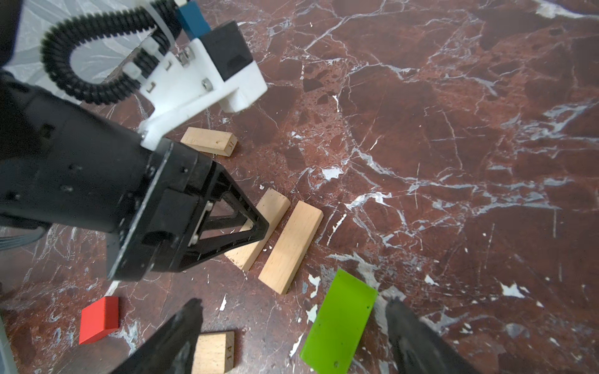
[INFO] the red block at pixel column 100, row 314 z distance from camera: 20.8 cm
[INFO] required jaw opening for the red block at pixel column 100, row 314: 3.5 cm
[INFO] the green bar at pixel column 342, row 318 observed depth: 14.2 cm
